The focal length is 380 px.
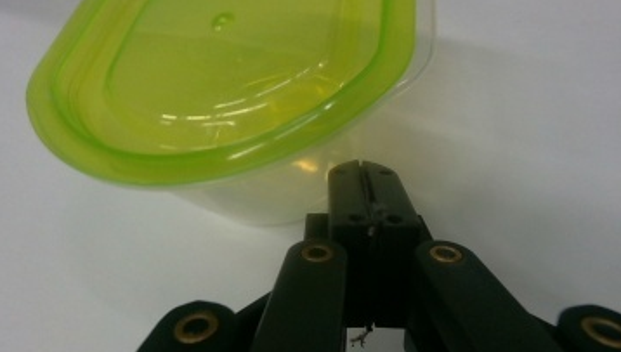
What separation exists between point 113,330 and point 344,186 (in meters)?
0.10

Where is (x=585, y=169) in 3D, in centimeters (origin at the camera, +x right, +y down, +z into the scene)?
(9.1, -0.2, 12.1)

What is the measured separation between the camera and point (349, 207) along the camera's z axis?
82 mm

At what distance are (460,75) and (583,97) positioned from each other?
0.145 ft

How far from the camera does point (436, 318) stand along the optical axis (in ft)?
0.20

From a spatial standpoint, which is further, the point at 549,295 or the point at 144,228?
the point at 144,228

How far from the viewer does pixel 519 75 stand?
0.475ft

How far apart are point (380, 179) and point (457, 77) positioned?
83 millimetres

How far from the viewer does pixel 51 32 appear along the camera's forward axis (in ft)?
0.77

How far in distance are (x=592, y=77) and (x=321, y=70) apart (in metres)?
0.10

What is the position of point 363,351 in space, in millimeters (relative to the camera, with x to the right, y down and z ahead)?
(14, 47, 100)

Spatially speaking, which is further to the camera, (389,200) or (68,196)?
(68,196)

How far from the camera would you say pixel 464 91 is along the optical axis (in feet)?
0.48

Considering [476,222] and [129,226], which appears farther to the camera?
[129,226]

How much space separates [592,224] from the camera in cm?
11.2

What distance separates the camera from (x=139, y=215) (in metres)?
0.15

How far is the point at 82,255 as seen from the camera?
5.80 inches
